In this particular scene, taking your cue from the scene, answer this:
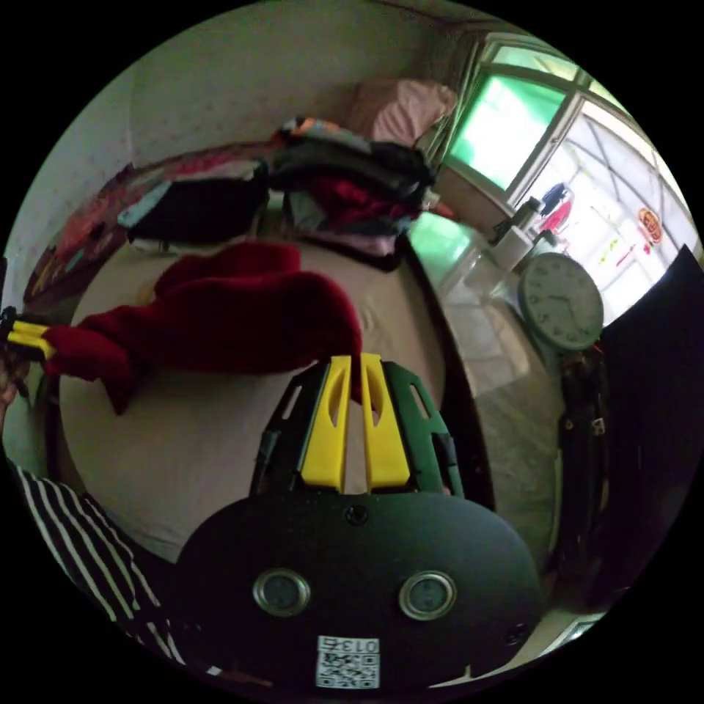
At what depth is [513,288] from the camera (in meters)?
0.742

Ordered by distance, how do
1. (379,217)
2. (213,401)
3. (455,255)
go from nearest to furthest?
(213,401) → (379,217) → (455,255)

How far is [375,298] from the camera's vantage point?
22.36 inches

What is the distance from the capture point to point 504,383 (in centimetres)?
47.4

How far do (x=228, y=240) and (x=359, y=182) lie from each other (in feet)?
1.363

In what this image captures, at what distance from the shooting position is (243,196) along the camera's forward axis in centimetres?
51.5

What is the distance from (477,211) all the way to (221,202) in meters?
1.571

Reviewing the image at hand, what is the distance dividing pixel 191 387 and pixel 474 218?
1793mm

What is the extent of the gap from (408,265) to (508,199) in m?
1.285

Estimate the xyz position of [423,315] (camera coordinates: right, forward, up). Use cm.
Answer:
(20.8, 58.6, 12.8)

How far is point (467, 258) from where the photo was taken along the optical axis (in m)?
0.726

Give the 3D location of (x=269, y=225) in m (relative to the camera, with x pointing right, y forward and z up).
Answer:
(-0.300, 0.611, 0.473)

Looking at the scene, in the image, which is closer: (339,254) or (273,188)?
(273,188)

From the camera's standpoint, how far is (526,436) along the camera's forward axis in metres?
0.420

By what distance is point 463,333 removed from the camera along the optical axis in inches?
20.18

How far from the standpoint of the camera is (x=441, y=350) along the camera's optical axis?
0.540 m

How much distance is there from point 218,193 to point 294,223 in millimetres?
344

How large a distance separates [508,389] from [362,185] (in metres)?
0.671

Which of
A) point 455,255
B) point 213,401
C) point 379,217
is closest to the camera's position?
point 213,401

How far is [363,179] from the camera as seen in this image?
419mm

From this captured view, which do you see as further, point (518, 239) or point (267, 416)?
point (518, 239)

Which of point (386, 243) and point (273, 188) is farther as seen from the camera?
point (386, 243)

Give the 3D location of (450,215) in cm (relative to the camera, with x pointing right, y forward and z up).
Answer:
(66.9, 113.1, 98.7)
